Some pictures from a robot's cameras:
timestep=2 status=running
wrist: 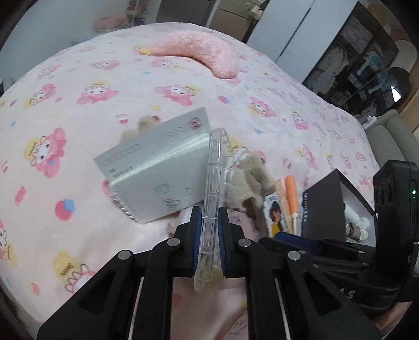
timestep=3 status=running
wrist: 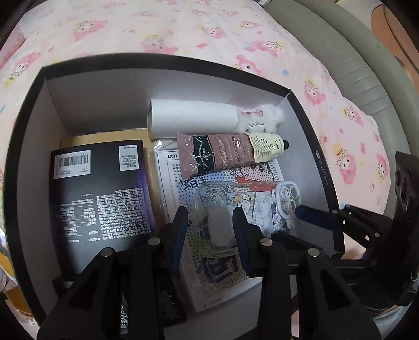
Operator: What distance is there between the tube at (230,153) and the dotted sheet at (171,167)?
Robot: approx 2.4 inches
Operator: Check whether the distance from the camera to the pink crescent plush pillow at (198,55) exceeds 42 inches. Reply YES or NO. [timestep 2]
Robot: NO
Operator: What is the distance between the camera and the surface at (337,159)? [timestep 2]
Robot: Depth: 18.9 inches.
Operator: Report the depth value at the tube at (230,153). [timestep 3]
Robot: Roughly 6.4 inches.
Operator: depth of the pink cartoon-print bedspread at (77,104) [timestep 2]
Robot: Maybe 8.4 inches.
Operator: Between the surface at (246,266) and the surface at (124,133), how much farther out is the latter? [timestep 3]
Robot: 3.5 inches behind.
